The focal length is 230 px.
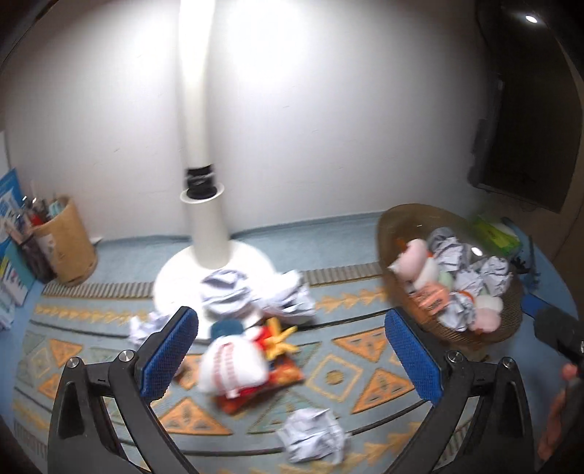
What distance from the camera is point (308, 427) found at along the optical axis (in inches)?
5.59

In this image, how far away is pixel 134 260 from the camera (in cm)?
28.4

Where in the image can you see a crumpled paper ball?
(314, 439)

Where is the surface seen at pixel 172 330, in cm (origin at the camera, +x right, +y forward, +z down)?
(-5.0, 8.1, 3.7)

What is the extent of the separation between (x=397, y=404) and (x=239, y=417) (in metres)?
0.152

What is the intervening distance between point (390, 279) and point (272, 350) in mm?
155

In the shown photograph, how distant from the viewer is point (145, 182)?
0.255 meters

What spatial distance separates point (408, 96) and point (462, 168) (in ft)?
0.669

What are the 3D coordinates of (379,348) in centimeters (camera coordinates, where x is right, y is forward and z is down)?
(9.9, 21.4, 11.6)

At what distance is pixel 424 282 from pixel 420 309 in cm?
4.4

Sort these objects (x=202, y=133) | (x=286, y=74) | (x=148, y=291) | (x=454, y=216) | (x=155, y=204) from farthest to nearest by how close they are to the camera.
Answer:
(x=454, y=216) → (x=155, y=204) → (x=148, y=291) → (x=286, y=74) → (x=202, y=133)

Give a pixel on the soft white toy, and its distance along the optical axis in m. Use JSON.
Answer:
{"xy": [234, 365], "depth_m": 0.139}

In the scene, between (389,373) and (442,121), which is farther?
(442,121)

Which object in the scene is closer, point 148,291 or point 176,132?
point 176,132

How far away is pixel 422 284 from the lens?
0.230 m

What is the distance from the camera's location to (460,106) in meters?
0.247

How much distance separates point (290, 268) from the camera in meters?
0.300

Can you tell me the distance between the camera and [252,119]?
23.6 centimetres

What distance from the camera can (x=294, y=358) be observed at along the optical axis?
204 mm
